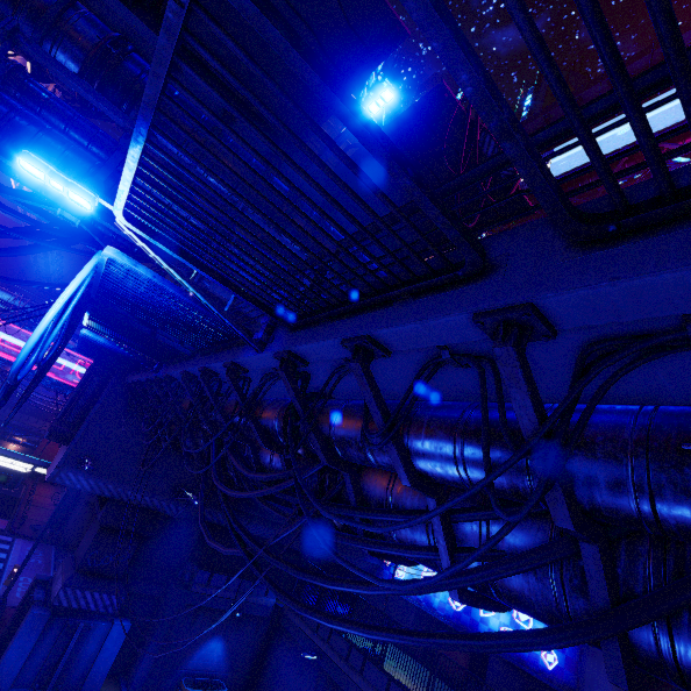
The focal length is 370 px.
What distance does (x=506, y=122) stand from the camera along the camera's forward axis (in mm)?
1657

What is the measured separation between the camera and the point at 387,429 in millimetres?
3614

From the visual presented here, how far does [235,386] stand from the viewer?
630 centimetres

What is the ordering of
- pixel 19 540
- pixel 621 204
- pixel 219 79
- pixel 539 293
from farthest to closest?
pixel 19 540 → pixel 219 79 → pixel 539 293 → pixel 621 204

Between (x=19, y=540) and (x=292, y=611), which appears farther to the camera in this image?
(x=19, y=540)

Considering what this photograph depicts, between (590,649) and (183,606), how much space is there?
715 inches

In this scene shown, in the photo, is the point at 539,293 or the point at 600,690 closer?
the point at 539,293

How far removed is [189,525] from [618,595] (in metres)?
22.1

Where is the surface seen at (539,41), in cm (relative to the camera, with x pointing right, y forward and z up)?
(72, 140, 113)

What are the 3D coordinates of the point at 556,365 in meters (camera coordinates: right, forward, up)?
(1.64, 2.89, -0.16)

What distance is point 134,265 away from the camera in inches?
189

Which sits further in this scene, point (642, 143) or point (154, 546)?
point (154, 546)

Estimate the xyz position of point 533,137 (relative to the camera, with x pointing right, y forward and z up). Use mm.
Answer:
(1613, 3203, 1780)

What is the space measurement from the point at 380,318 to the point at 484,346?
35.6 inches

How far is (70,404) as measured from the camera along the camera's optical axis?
54.1 feet

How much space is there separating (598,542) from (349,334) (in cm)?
255

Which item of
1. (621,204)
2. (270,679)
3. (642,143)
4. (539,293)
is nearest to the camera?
(642,143)

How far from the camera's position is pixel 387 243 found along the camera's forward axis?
12.3m

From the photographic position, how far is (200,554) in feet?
68.3

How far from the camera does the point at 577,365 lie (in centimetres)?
241

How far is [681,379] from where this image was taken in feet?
8.17

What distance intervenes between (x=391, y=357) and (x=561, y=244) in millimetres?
1993

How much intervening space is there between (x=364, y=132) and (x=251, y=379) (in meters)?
5.98
